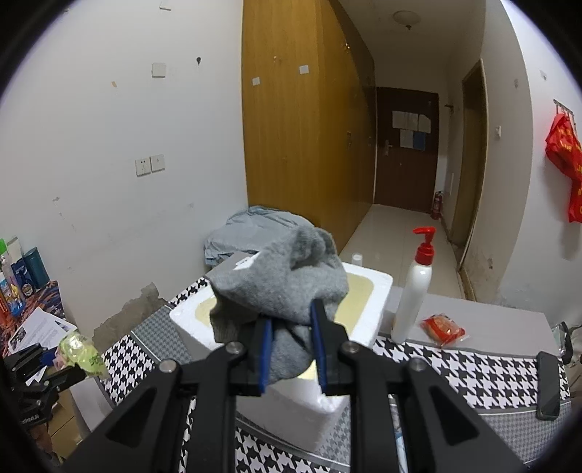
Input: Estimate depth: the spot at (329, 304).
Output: 11.5cm
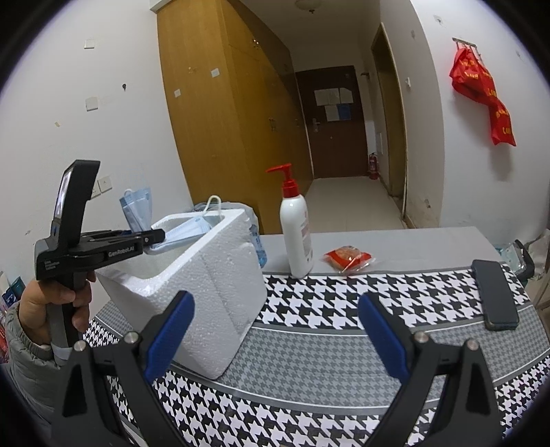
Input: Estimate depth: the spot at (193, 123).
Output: 132.9cm
